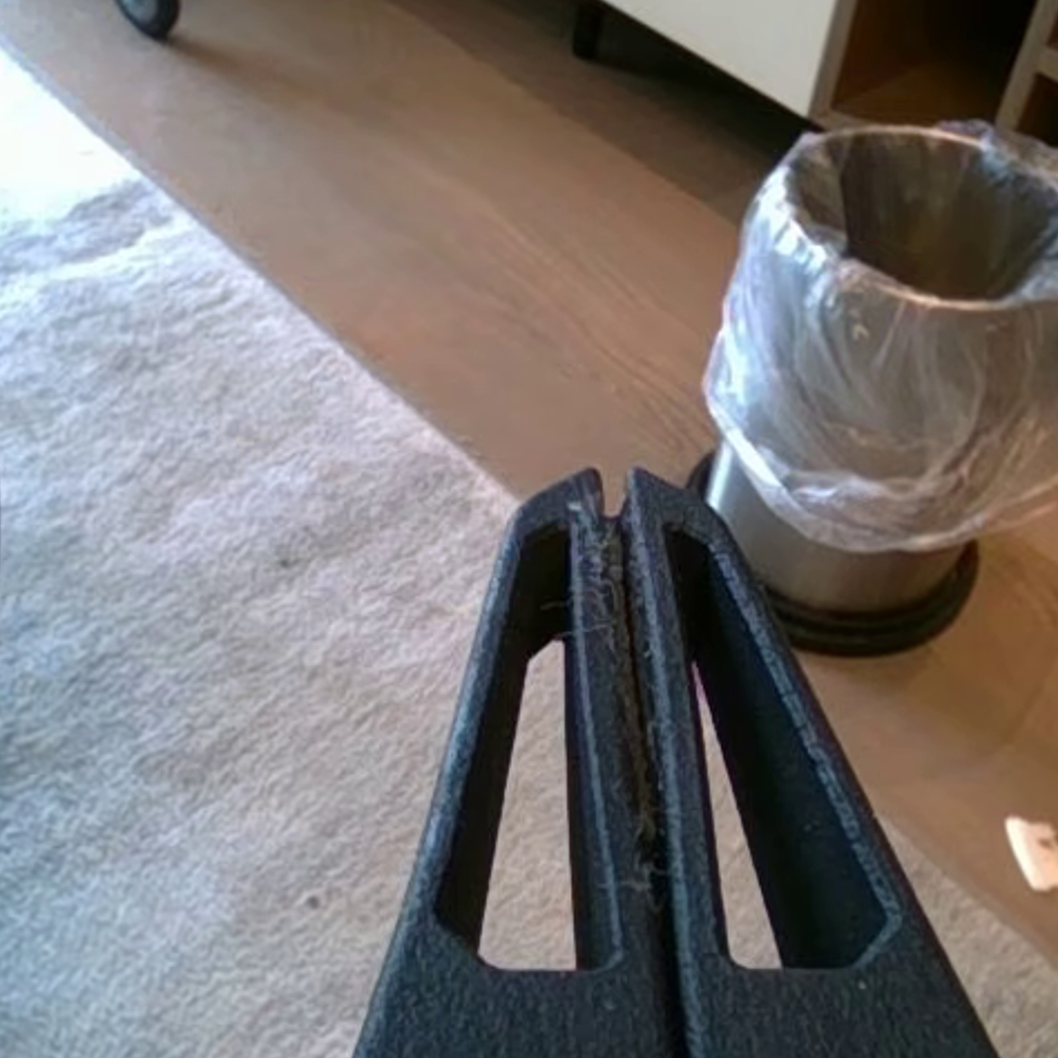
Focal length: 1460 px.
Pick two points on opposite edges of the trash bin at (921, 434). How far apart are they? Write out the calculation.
Actual span ≈ 36.8 cm
Opposite edges: (847, 655), (1021, 139)
Span in the image = √((1021 - 847)² + (655 - 139)²) = 545 px
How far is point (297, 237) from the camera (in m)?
1.38
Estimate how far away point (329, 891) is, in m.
0.91
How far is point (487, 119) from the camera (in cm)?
153.5
